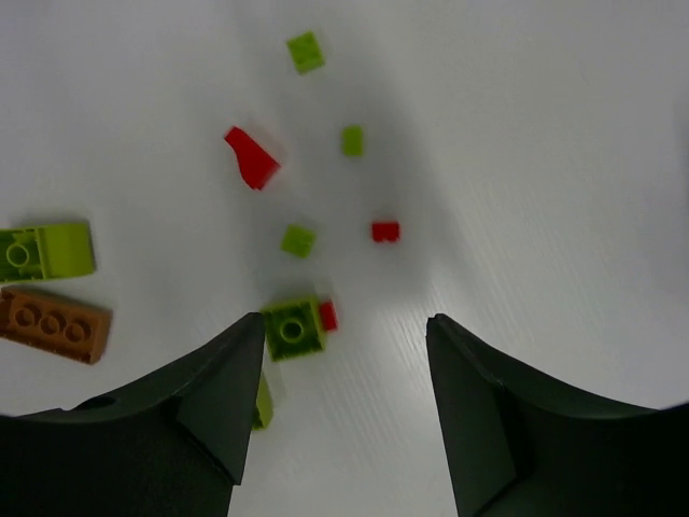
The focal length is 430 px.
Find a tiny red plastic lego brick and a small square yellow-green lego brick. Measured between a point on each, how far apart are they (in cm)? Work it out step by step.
Tiny red plastic lego brick: pixel (256, 164), depth ~ 23.5 cm
Small square yellow-green lego brick: pixel (297, 241), depth ~ 24.4 cm
Difference across the image ~ 4.8 cm
Depth difference = 24.4 - 23.5 = 0.9 cm
Total distance = sqrt(difference across the image**2 + depth difference**2) = sqrt(4.8**2 + 0.9**2) = 4.9 cm
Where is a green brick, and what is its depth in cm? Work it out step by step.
Position in the image: (305, 49)
Edges: (299, 36), (312, 69)
Size in the image = sqrt((312 - 299)**2 + (69 - 36)**2) = 35 px
Physical size ~ 1.8 cm
Distance from the camera = focal length * physical size / size in the image = 430 * 1.8 / 35 = 22.1 cm
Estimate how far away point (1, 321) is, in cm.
25.8
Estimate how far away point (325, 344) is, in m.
0.260
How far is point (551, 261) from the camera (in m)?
0.248
